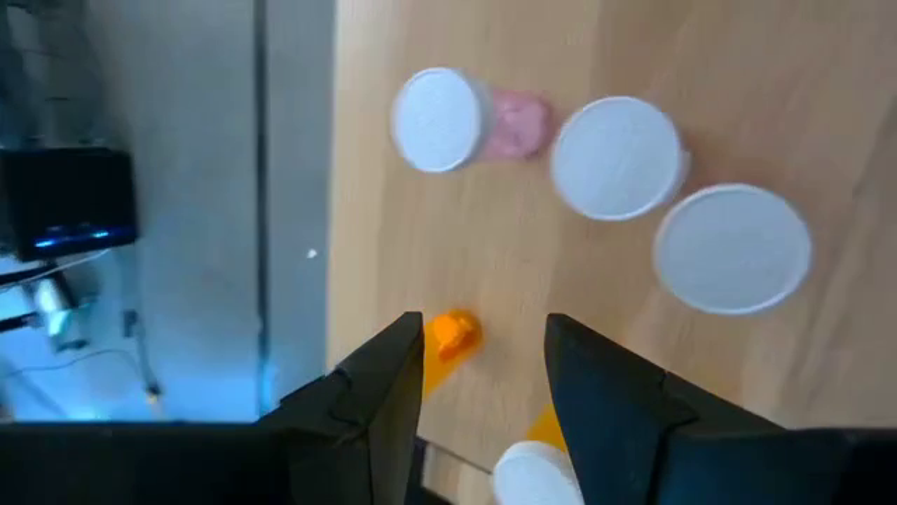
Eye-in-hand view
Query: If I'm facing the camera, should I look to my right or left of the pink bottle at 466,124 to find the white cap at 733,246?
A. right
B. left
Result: B
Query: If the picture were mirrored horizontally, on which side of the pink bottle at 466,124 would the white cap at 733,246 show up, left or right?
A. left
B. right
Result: A
